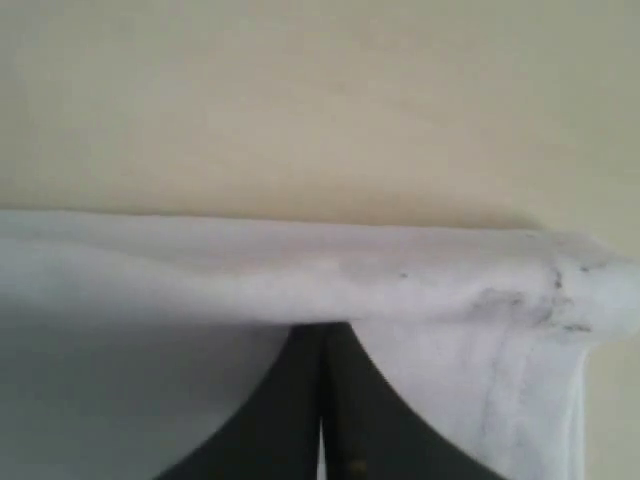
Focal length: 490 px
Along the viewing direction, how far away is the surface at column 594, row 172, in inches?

Looks like 5.4 in.

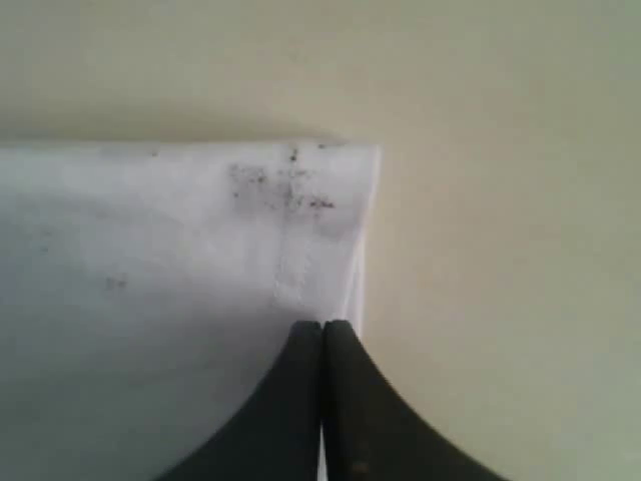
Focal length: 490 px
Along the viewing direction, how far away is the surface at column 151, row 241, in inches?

Looks like 5.0 in.

